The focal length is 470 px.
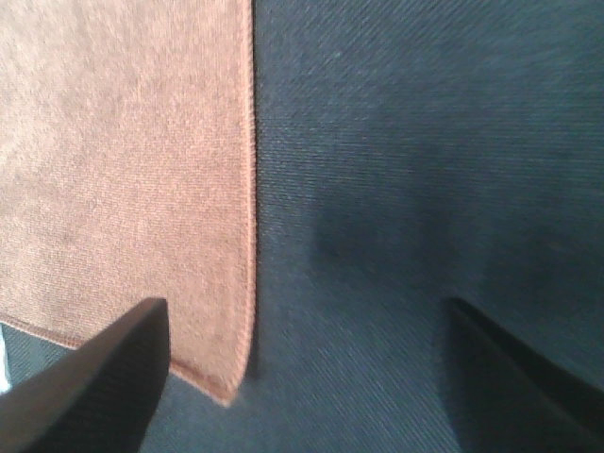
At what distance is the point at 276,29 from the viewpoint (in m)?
0.15

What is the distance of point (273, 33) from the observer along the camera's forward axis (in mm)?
148

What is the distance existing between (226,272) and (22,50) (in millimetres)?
132

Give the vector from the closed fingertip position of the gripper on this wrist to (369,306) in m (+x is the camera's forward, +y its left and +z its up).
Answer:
(0.030, -0.021, 0.001)

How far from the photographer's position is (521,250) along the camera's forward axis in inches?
5.08

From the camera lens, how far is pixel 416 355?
0.484 feet

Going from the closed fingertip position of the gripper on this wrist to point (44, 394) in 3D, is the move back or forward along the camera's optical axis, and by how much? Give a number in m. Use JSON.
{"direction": "back", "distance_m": 0.043}

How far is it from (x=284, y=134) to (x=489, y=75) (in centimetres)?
6.2

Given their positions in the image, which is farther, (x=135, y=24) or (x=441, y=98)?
(x=135, y=24)

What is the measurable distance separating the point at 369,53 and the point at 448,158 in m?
0.04

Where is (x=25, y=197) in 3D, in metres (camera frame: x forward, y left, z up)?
(0.222, 0.128, 0.006)

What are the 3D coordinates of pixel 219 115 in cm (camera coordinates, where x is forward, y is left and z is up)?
(17.2, 3.0, 3.4)

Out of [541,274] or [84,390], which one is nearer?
[84,390]

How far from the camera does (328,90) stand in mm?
142

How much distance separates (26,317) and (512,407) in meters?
0.23

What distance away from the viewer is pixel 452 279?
0.14m

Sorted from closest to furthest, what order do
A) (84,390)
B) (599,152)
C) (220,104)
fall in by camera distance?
(84,390)
(599,152)
(220,104)

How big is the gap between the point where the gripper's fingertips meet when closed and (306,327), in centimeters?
4.2

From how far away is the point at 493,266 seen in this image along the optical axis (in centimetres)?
13.3

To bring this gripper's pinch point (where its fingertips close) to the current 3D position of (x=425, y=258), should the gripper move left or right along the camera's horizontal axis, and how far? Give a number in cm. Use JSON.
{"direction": "right", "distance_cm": 3.6}

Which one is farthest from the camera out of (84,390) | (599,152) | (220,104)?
(220,104)

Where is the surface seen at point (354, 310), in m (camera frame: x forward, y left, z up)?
(0.153, -0.017, -0.032)

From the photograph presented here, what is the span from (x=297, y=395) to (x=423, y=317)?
0.06m

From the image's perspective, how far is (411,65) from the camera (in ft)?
0.43

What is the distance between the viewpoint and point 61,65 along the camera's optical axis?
0.20 metres

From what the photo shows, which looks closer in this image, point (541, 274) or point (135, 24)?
point (541, 274)

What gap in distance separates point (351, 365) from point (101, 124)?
0.14 meters
